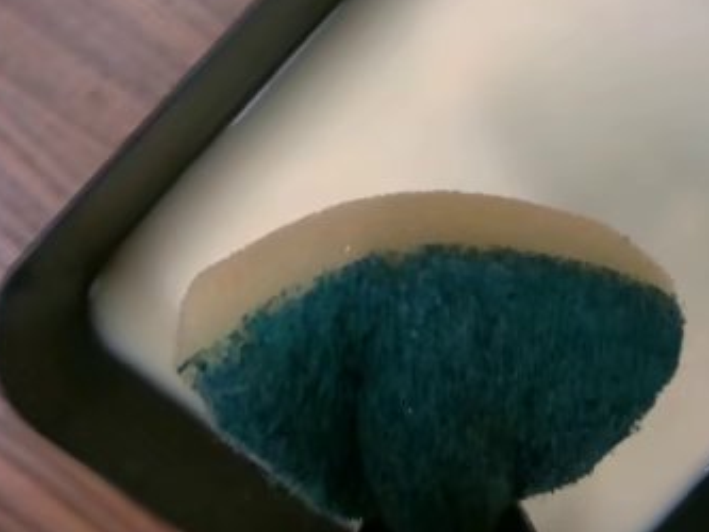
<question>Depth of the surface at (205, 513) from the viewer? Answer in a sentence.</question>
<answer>The surface at (205, 513) lies at roughly 16.4 centimeters from the camera.</answer>
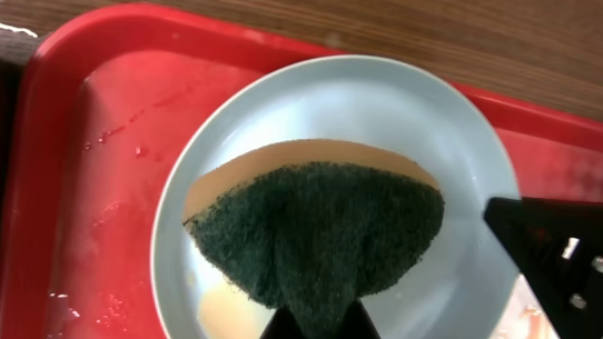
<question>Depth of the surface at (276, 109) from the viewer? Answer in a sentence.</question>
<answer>The surface at (276, 109) lies at roughly 17.6 centimeters from the camera.</answer>
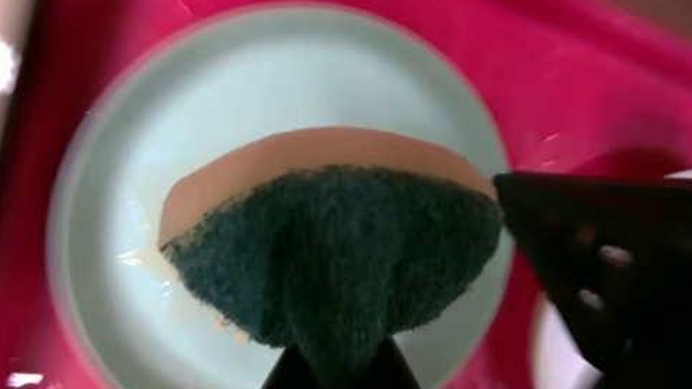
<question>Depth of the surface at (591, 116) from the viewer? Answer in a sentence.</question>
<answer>The surface at (591, 116) lies at roughly 22.5 centimeters from the camera.</answer>
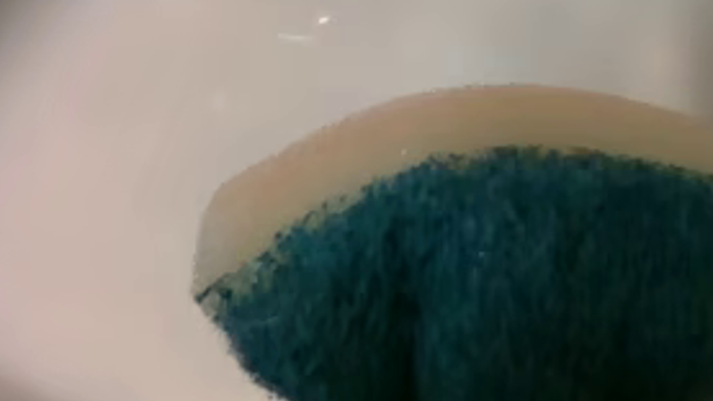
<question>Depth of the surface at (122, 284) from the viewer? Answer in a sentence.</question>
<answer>The surface at (122, 284) lies at roughly 15.9 centimeters from the camera.</answer>
